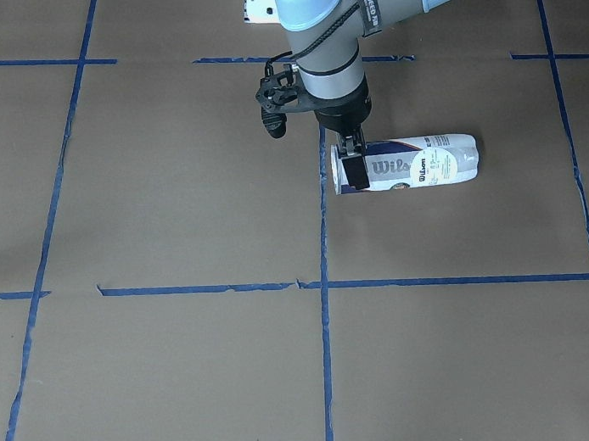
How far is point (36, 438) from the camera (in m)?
0.736
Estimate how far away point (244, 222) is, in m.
0.870
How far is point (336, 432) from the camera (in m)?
0.753
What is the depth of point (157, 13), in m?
1.019
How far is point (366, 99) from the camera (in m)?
0.730
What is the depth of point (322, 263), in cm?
84.5
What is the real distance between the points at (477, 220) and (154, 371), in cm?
50.4
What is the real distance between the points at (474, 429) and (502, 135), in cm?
45.8
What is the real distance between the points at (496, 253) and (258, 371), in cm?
37.8
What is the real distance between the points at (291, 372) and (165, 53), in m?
0.576
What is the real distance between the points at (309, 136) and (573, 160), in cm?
42.4
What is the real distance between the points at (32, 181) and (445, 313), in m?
0.642
